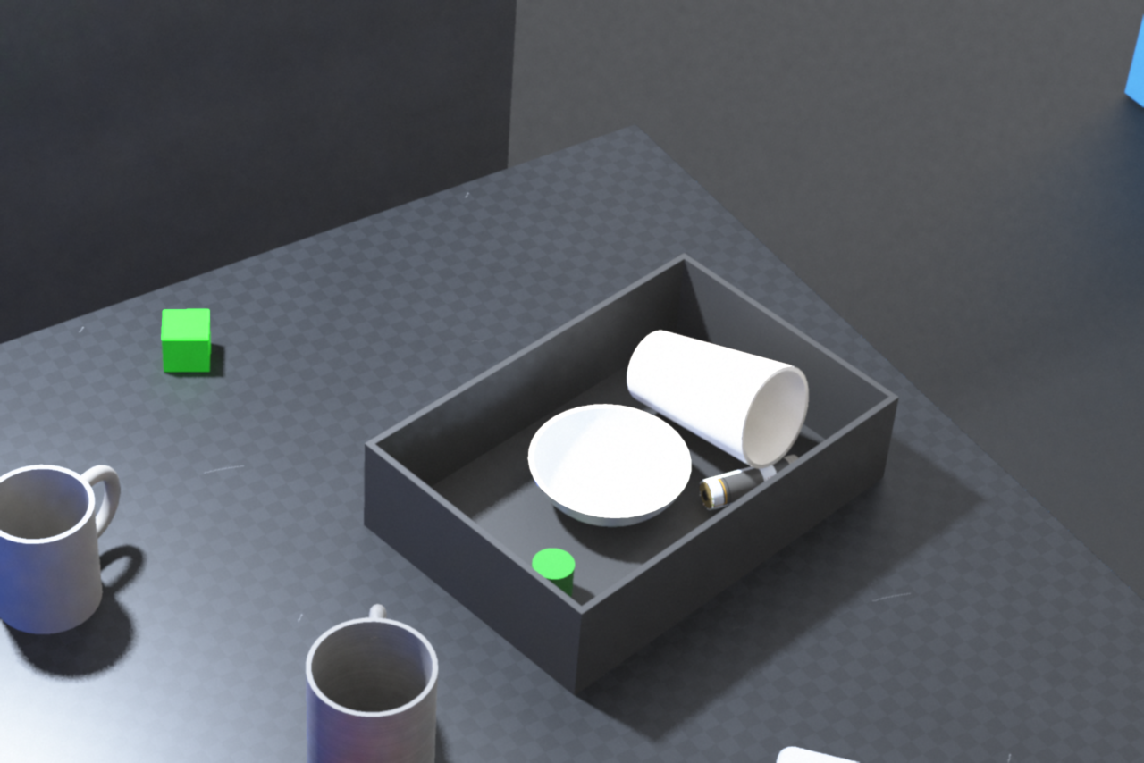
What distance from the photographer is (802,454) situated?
1829 mm

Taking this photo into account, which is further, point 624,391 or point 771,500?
point 624,391

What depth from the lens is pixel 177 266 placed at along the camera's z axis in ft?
7.211

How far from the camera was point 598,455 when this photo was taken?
5.930ft

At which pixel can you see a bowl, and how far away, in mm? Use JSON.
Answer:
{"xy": [609, 465], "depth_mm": 1804}

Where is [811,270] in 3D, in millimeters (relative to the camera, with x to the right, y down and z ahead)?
(297, -138, 3280)

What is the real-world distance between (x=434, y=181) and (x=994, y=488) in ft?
2.253

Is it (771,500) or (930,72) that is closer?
(771,500)

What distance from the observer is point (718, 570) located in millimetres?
1711

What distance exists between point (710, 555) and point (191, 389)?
401 mm

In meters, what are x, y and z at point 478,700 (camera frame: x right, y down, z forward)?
(-0.058, 0.199, 1.649)

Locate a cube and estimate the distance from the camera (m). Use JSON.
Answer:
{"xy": [186, 340], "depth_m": 1.838}

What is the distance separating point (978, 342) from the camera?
3196mm

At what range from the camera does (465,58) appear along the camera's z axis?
224.0 centimetres

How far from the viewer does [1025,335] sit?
321.1 cm

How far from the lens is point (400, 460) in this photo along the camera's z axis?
1739mm

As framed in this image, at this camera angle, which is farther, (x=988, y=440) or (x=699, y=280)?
(x=988, y=440)

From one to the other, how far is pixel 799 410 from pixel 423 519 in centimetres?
28.0

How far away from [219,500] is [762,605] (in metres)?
0.369
